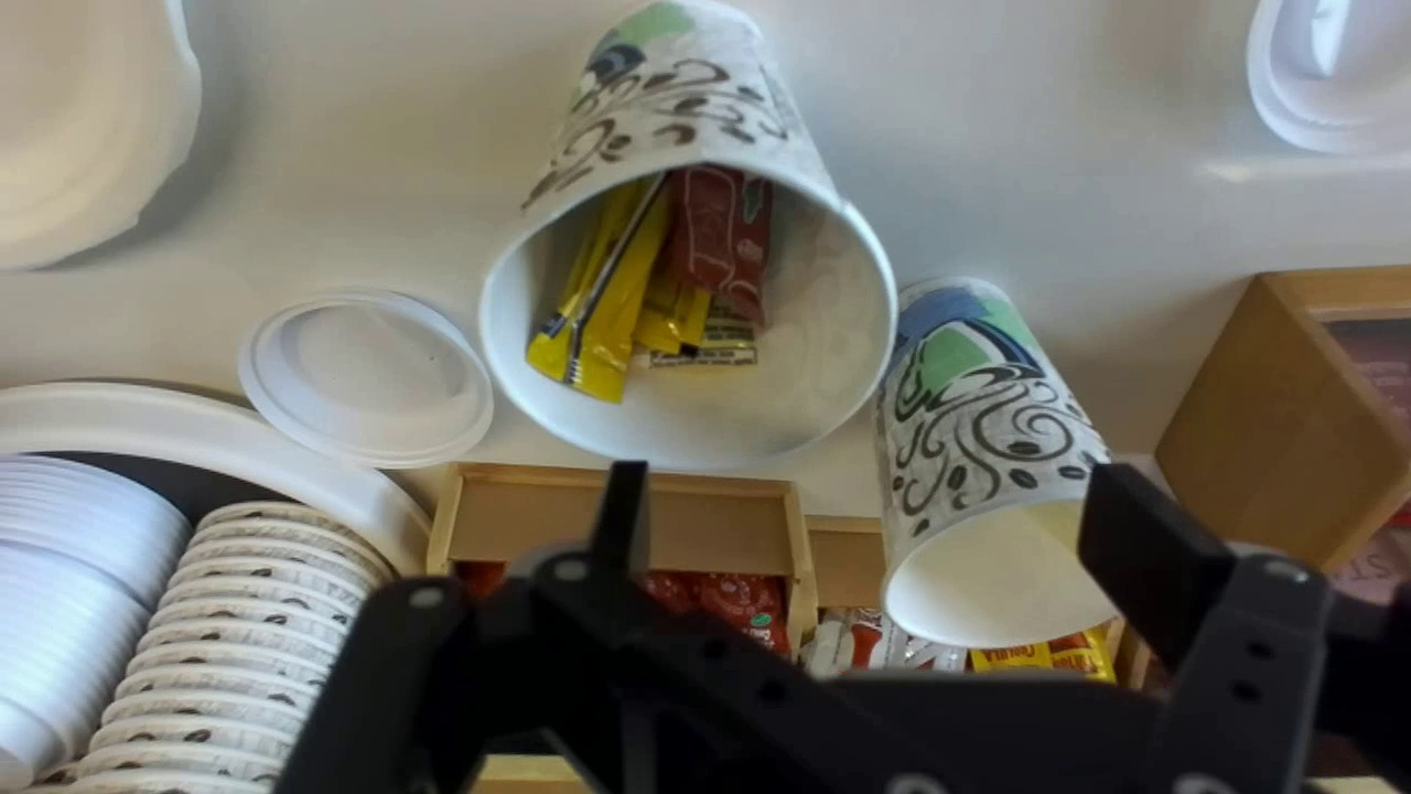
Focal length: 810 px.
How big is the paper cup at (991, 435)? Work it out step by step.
Actual span: about 12.6 cm
Edges: (985, 284), (1000, 646)
Span in the image = sqrt((1000 - 985)^2 + (646 - 284)^2) = 362 px
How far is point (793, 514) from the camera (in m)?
0.38
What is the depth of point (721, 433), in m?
0.21
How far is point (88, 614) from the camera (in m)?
0.31
